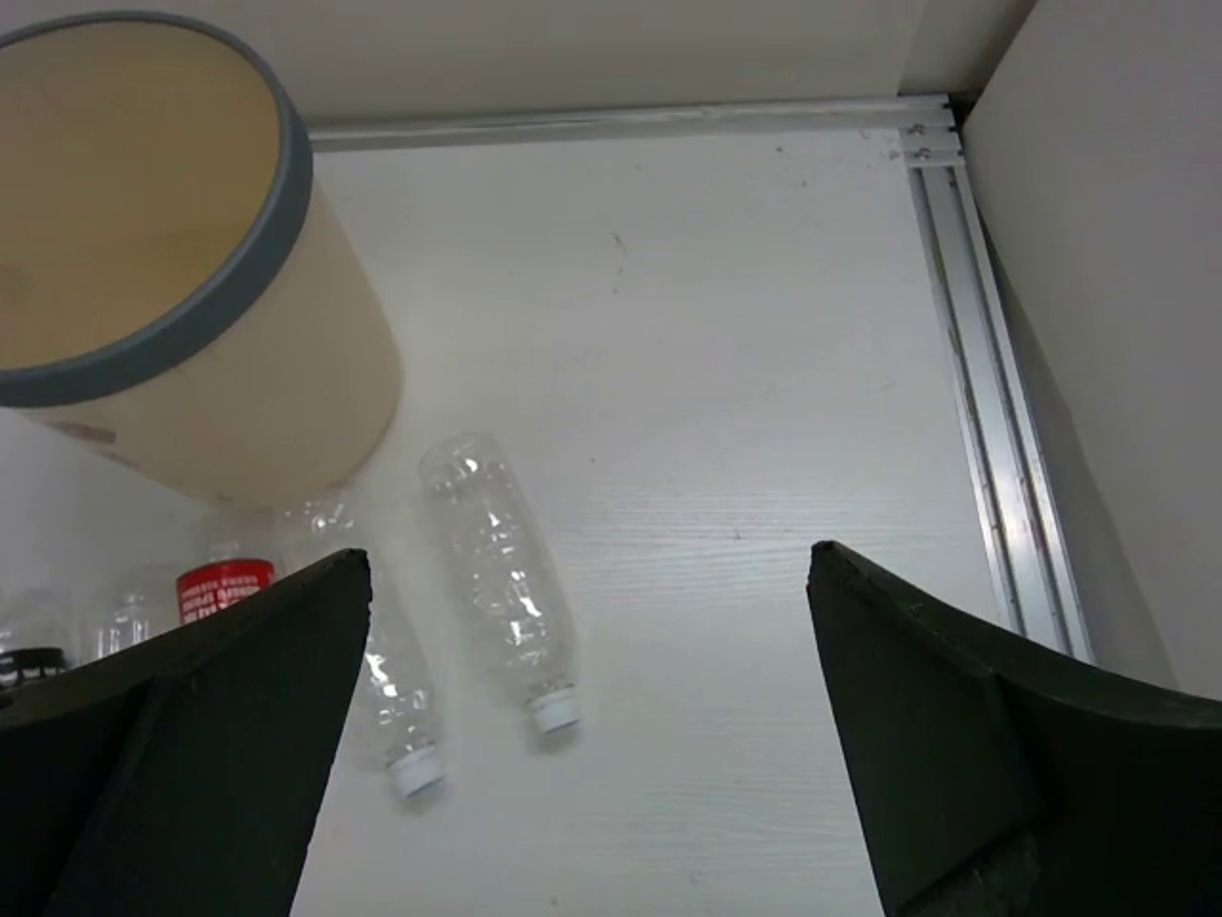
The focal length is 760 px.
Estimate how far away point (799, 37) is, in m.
0.660
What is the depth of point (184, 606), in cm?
48.9
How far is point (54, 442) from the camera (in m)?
0.597
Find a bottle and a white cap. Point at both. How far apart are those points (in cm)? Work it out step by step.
Bottle: at (499, 554), depth ≈ 53.5 cm
White cap: at (417, 768), depth ≈ 47.4 cm
Gap in the image plane ≈ 13.5 cm
Depth gap = 53.5 - 47.4 = 6.1 cm
Distance = √(gap in the image plane² + depth gap²) = √(13.5² + 6.1²) = 14.8 cm
